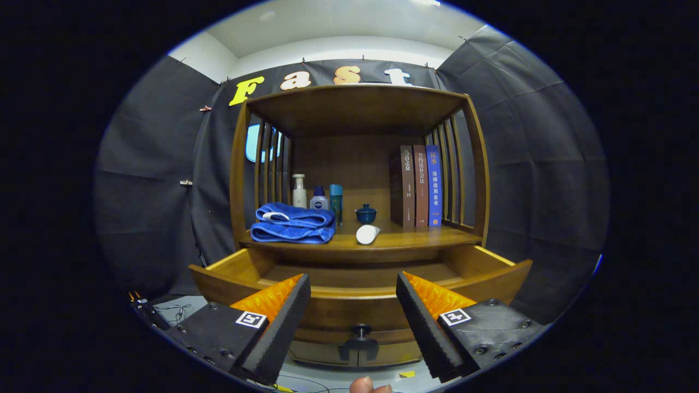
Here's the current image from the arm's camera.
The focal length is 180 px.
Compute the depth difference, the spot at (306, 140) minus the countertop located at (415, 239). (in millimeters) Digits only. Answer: 294
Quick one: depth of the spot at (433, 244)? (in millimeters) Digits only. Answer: 319
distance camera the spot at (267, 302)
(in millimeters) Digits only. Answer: 88
